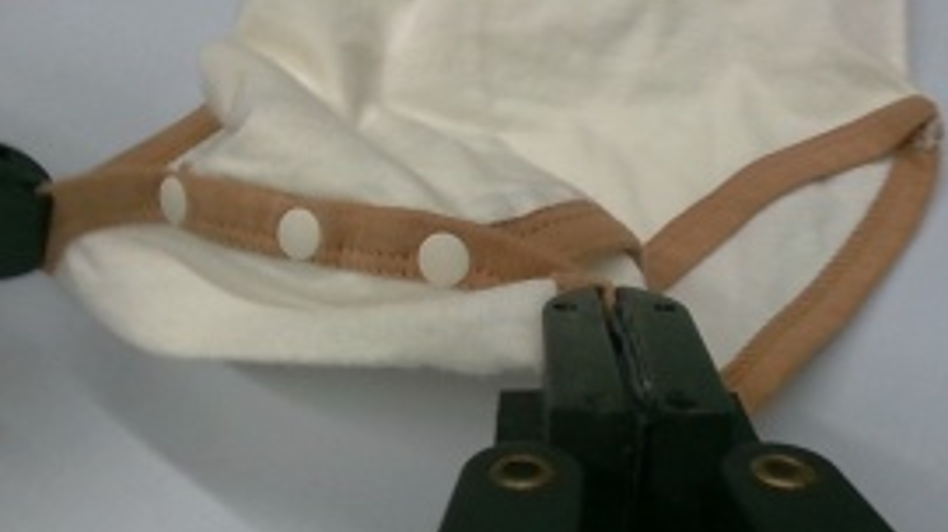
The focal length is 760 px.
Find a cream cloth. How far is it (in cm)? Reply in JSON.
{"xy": [557, 85], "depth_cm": 20.6}
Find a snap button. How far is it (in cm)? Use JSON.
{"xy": [446, 260], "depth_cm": 12.4}
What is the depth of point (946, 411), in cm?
15.2
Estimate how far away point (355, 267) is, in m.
0.134
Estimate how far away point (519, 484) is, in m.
0.069
